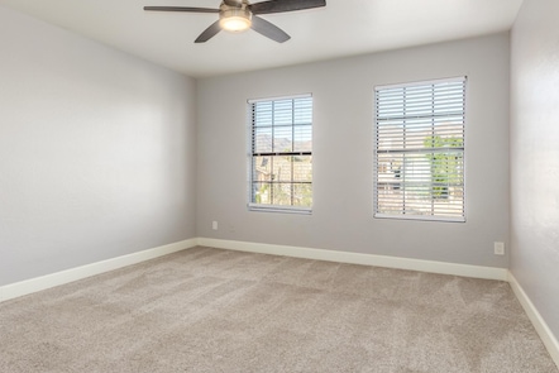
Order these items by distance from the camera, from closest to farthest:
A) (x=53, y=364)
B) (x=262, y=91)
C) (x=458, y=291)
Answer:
1. (x=53, y=364)
2. (x=458, y=291)
3. (x=262, y=91)

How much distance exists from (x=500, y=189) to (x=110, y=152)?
4.36 m

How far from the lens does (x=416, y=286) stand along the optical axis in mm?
4102

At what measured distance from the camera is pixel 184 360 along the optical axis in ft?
7.59

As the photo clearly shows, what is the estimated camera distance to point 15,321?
2766 mm

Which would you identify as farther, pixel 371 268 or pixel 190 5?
pixel 371 268

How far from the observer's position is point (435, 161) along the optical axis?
4779 millimetres

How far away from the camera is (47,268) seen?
3660 millimetres

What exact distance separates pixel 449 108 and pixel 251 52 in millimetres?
2407

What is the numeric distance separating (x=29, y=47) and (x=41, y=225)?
68.1 inches

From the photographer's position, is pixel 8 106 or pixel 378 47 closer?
pixel 8 106

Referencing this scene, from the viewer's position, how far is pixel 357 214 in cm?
505

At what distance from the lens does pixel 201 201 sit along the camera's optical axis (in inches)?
236

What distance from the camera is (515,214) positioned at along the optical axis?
398cm

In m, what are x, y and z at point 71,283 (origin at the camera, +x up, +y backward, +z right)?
(-1.01, -3.81, -2.16)

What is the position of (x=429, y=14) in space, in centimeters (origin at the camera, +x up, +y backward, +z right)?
(162, -378, 138)

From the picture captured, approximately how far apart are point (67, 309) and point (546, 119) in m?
3.83

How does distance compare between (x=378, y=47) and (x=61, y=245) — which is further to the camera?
(x=378, y=47)

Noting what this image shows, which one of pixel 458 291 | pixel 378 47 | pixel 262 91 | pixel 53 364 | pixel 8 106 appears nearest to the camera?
pixel 53 364

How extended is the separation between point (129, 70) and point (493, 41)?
4159 millimetres

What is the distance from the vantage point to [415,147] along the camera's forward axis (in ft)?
15.9

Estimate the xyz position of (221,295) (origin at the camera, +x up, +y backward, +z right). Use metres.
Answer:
(-1.03, -3.63, -0.56)

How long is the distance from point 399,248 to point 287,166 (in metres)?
1.81
